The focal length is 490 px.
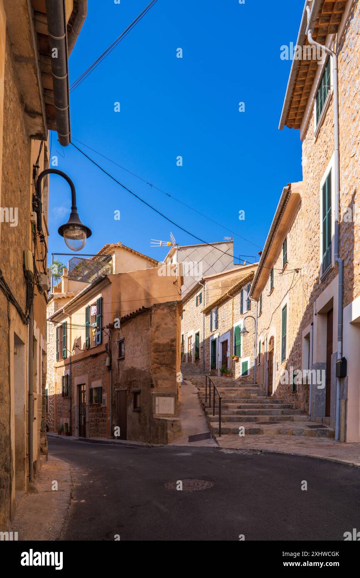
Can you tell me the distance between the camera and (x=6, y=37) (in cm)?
488

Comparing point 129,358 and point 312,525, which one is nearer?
point 312,525

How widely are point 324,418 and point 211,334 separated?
1915cm

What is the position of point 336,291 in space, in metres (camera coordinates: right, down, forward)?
(3.07, 0.04, 9.66)

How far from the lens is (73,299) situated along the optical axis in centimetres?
2333

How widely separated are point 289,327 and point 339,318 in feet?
20.3

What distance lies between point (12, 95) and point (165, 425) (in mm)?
9144

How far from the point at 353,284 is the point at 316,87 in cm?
588

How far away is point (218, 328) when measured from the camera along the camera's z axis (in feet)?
94.4

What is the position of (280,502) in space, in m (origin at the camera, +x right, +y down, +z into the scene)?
(1.02, 2.17, 4.99)

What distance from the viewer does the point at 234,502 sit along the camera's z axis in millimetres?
5102

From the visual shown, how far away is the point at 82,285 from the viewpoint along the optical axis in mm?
29516

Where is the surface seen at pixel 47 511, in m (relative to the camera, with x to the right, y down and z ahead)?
(-1.42, 2.38, 5.27)

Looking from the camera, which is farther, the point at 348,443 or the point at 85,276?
the point at 85,276

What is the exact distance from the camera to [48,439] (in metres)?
19.9

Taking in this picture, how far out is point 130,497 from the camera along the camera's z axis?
5688 millimetres

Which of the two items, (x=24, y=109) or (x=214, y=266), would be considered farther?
(x=214, y=266)

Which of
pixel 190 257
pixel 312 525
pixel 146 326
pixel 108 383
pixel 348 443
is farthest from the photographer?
pixel 190 257

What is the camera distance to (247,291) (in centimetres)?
2456

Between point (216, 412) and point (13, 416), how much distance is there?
919cm

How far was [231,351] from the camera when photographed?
2595cm

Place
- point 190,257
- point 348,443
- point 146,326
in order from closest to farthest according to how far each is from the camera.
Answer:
point 348,443 < point 146,326 < point 190,257

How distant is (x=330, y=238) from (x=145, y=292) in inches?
440
